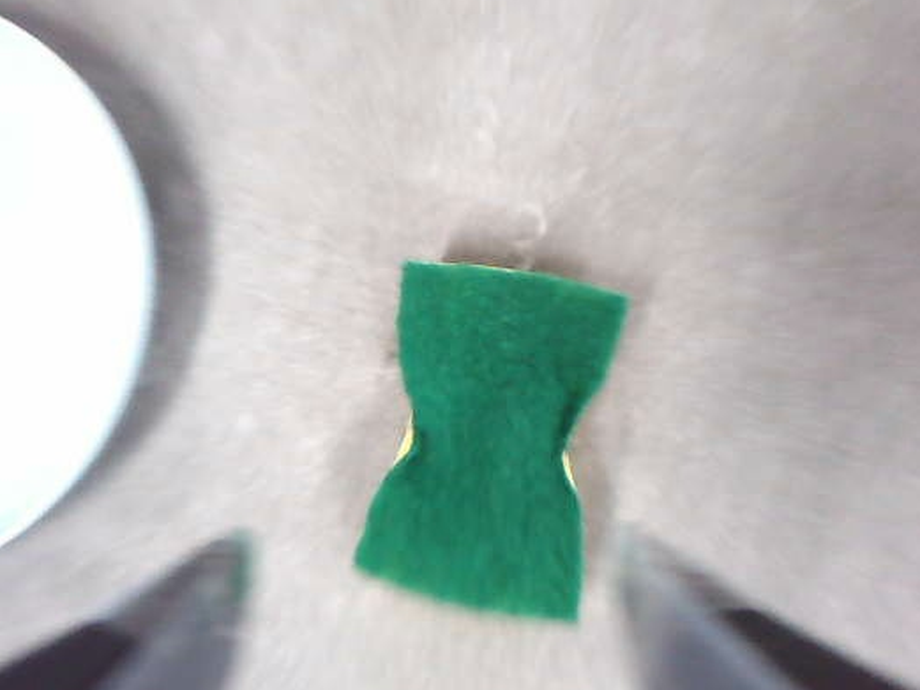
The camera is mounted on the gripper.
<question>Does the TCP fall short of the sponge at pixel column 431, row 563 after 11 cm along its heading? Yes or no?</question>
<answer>no</answer>
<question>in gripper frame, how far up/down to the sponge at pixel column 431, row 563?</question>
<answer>down: 5.5 cm</answer>
